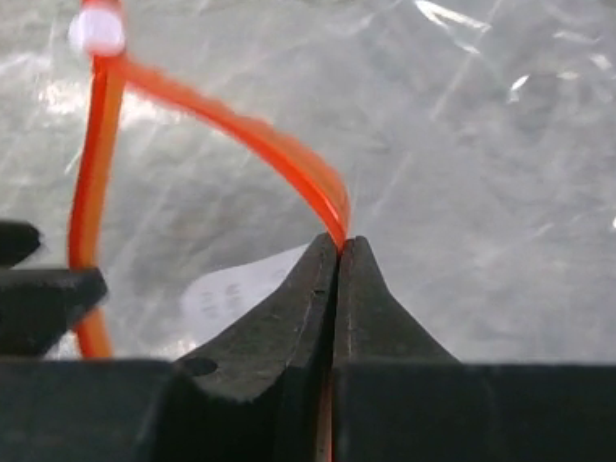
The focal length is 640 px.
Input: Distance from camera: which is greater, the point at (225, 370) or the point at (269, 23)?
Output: the point at (269, 23)
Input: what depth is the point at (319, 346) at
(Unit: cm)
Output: ~9.0 cm
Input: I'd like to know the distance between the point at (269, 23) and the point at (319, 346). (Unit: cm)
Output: ~28.7 cm
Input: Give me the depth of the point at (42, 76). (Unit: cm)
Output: ~36.5 cm
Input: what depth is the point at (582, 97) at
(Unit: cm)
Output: ~32.2 cm
